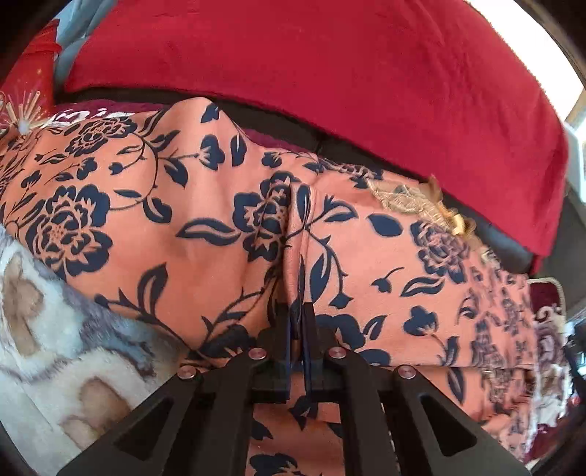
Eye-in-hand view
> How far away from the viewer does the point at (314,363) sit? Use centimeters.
Roughly 7.6 centimeters
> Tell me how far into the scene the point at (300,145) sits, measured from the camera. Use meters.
Roughly 0.260 meters
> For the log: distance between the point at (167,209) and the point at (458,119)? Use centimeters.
Roughly 39.4 centimeters
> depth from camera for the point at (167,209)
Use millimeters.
Roughly 109 millimeters
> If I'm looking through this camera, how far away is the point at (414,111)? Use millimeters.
Roughly 236 millimeters
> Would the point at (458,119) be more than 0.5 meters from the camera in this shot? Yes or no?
No
